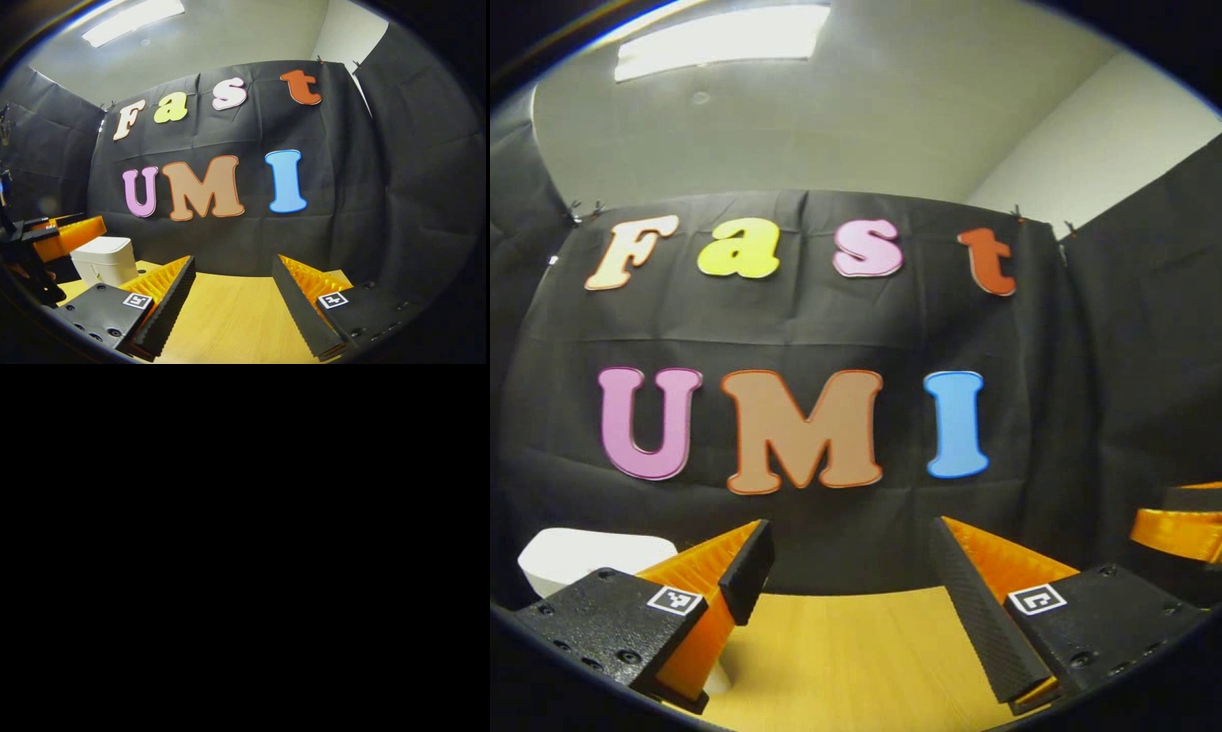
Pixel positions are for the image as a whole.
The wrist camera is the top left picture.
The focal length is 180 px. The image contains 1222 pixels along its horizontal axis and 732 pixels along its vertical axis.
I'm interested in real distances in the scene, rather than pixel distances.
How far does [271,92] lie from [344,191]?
58.6 cm

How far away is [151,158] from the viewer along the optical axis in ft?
2.659

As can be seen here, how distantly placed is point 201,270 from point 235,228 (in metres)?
0.307

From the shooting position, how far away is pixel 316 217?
0.609 meters

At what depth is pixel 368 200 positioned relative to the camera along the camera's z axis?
0.566 meters

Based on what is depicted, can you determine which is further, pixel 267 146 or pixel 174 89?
pixel 174 89

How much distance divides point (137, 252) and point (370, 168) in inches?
49.94

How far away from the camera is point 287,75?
73.1 cm

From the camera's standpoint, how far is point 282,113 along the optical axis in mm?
688

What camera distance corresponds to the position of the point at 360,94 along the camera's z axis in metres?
0.621

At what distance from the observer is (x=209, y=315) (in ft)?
1.248

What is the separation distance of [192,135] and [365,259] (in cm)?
100.4

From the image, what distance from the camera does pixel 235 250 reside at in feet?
2.222

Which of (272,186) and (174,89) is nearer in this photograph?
(272,186)

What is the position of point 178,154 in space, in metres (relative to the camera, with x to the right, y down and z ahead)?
(-0.299, -0.154, 0.775)

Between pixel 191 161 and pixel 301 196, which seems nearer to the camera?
pixel 301 196

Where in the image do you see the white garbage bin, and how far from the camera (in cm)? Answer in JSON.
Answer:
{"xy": [105, 261], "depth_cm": 28.8}

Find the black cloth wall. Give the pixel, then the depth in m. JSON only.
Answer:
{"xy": [224, 236], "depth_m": 0.690}

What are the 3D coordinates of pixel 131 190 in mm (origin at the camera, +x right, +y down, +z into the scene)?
(-587, 38, 798)
